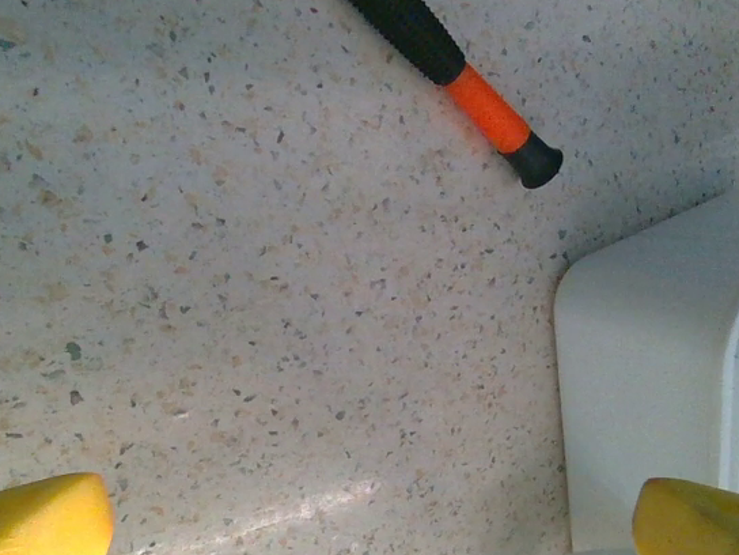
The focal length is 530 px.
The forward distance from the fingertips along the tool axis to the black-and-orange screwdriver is 93 mm.
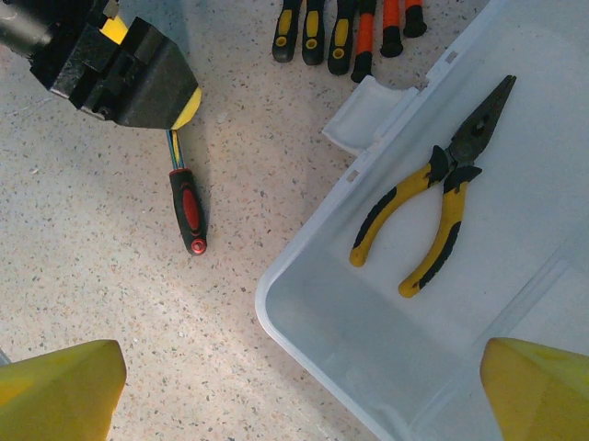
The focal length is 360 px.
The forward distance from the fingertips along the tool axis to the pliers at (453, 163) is 163 mm.
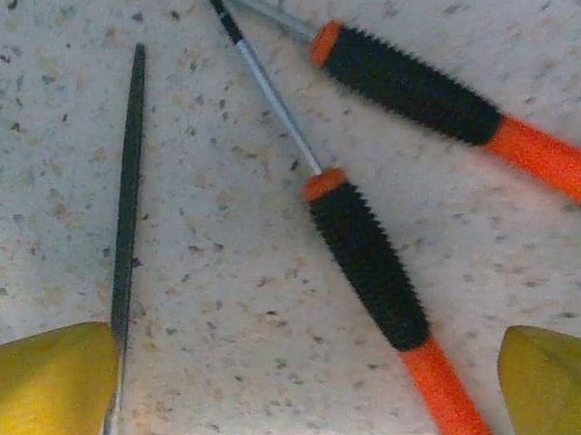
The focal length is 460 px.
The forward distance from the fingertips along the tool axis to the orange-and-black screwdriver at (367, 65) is 37 mm.
